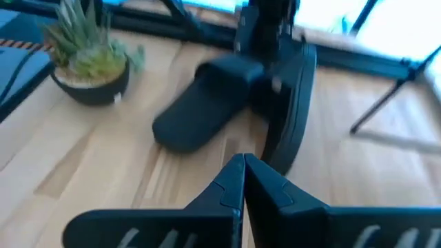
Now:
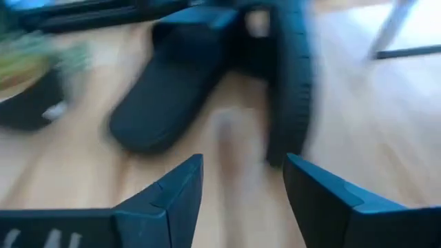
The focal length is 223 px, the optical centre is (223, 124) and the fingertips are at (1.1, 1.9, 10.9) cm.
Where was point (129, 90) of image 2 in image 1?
[173, 103]
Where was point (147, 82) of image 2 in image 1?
[186, 100]
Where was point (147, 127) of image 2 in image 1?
[182, 134]
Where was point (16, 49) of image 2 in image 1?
[109, 52]
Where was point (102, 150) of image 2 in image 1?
[143, 139]
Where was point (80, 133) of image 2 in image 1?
[128, 121]
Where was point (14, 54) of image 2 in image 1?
[108, 55]
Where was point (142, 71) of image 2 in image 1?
[184, 90]
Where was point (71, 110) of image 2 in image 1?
[124, 100]
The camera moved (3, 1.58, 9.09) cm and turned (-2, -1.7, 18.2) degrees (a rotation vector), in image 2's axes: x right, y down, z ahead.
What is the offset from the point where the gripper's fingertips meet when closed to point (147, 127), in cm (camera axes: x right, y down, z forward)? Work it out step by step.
In image 1: (182, 134)
Lens distortion: small
Without the rotation = (182, 134) rotated by (2, 1.7, -18.2) degrees = (193, 137)
Shift in x = 193 - 147 = 46 px
Pixels from centre = 193 - 223 = -30 px
Depth = (focal length * move right - pixels from centre * move ahead) / shift = (223 * 3 - (-30) * 9.09) / 46 = (669 - (-272.7)) / 46 = 941.7 / 46 = 20.5 cm
Right of the camera = (x - centre x) * depth / focal length = (147 - 223) * 20.5 / 223 = -7.0 cm
Down from the camera = (y - centre y) * depth / focal length = (127 - 124) * 20.5 / 223 = 0.3 cm
From the fingertips = (right, down, depth) - fingertips = (-7.0, 0.3, 20.5) - (1.1, 1.9, 10.9) = (-8.1, -1.6, 9.6) cm
Between the fingers? no
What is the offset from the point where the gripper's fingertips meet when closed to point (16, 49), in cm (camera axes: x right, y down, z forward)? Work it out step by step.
In image 1: (109, 52)
Lens distortion: small
Without the rotation = (109, 52) rotated by (2, 1.7, -18.2) degrees = (98, 83)
Shift in x = 98 - 16 = 82 px
Pixels from centre = 98 - 223 = -125 px
Depth = (focal length * move right - pixels from centre * move ahead) / shift = (223 * 3 - (-125) * 9.09) / 82 = (669 - (-1136.25)) / 82 = 1805.25 / 82 = 22.0 cm
Right of the camera ≈ -20.7 cm
Down from the camera ≈ -7.5 cm
From the fingertips = (right, down, depth) - fingertips = (-20.7, -7.5, 22.0) - (1.1, 1.9, 10.9) = (-21.8, -9.4, 11.1) cm
Between the fingers? no
